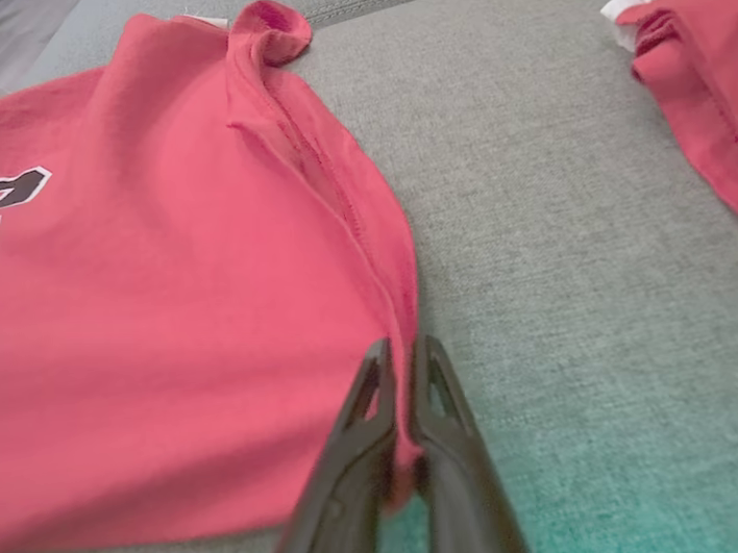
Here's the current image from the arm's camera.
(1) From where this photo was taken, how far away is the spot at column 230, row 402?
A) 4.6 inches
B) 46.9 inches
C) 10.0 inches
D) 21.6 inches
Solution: A) 4.6 inches
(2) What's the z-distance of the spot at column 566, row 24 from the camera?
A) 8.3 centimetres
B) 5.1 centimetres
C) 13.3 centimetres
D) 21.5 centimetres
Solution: D) 21.5 centimetres
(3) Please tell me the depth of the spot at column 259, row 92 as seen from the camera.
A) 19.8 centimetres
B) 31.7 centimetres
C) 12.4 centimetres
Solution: A) 19.8 centimetres
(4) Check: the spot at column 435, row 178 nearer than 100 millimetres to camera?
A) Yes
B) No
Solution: B) No
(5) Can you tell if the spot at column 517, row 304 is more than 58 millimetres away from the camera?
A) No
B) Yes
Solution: B) Yes
